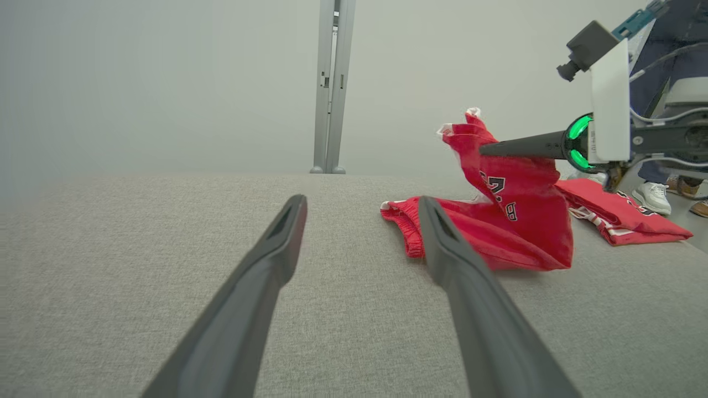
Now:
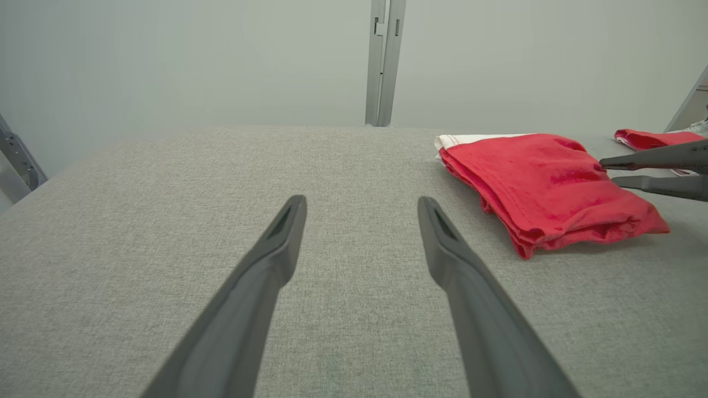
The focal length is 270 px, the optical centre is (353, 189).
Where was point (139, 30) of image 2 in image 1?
[79, 68]
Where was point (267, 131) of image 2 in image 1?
[207, 178]
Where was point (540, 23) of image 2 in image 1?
[464, 84]
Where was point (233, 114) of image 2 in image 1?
[177, 154]
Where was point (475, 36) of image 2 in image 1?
[410, 93]
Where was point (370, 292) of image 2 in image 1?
[293, 349]
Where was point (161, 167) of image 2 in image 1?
[86, 219]
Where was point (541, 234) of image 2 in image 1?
hidden
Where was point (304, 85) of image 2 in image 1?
[253, 129]
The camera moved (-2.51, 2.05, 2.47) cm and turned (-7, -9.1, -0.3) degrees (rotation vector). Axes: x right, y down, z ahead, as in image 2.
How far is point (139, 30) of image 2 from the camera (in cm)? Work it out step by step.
In image 1: (79, 68)
Lens distortion: too large to triangulate
Depth by eye ≈ 59.6 cm
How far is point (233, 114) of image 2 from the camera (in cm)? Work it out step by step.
In image 1: (177, 154)
Lens distortion: small
With the camera's turn undone = (177, 154) rotated by (7, 9.1, 0.3) degrees = (230, 123)
Disparity in y = 123 − 114 = 9 px, too small to triangulate
Depth by eye ≈ 73.1 cm
